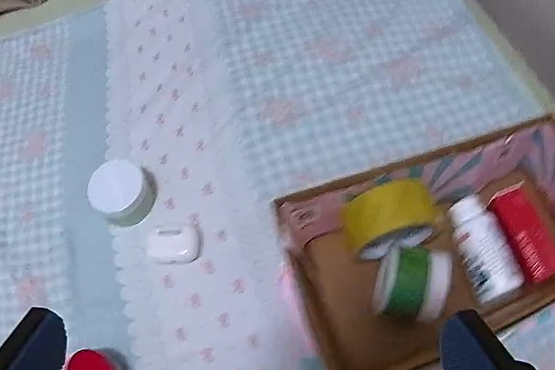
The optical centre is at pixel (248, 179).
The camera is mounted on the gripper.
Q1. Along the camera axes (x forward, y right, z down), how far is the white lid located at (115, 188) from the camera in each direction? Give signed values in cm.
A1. [47.5, -15.0, 0.0]

